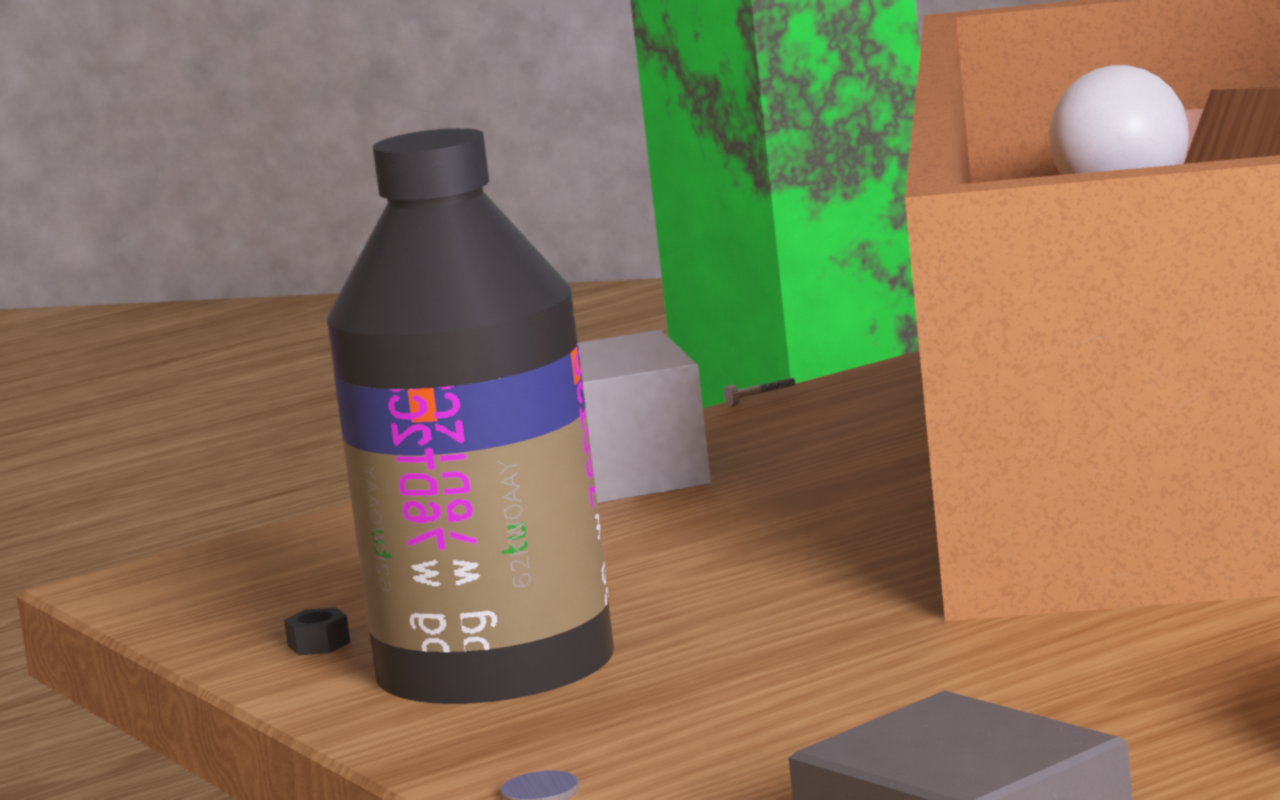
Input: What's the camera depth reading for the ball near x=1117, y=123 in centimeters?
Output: 111.4cm
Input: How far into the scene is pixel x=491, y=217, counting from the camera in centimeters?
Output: 98.5cm
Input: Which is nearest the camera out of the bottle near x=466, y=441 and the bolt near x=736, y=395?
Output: the bottle
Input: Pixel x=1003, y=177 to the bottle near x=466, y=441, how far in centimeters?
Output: 35.7cm
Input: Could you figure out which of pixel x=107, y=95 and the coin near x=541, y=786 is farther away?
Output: pixel x=107, y=95
